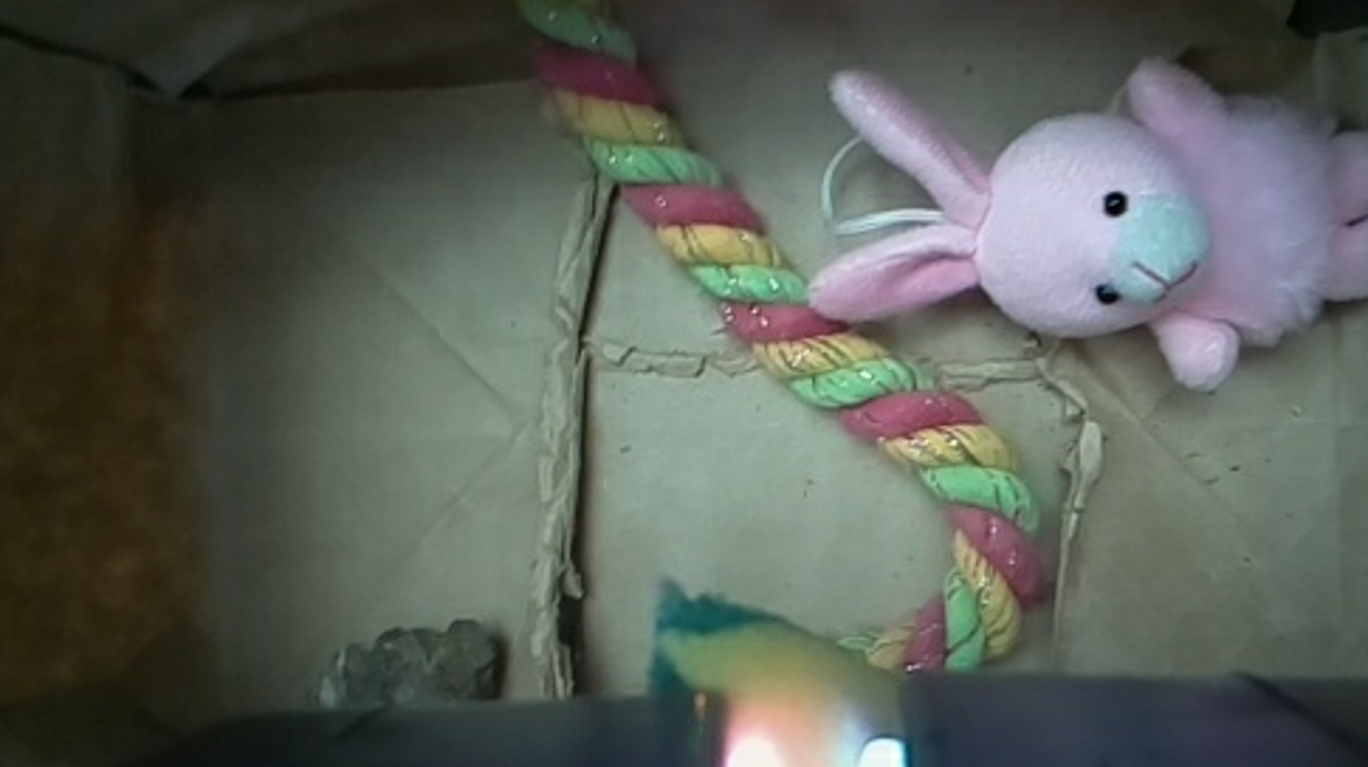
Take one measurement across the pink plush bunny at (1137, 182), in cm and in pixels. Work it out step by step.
Real size: about 5.0 cm
Edge pixels: (1109, 331), (1161, 59)
Size in pixels = sqrt((1161 - 1109)^2 + (331 - 59)^2) = 277 px
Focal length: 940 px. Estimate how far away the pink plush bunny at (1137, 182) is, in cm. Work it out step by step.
Depth = focal length * real size / size in pixels = 940 * 5.0 / 277 = 17.0 cm
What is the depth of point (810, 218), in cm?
19.7
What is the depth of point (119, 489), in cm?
20.6
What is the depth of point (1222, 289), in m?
0.162
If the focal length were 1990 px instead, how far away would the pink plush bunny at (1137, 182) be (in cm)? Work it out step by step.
Depth = focal length * real size / size in pixels = 1990 * 5.0 / 277 = 35.9 cm
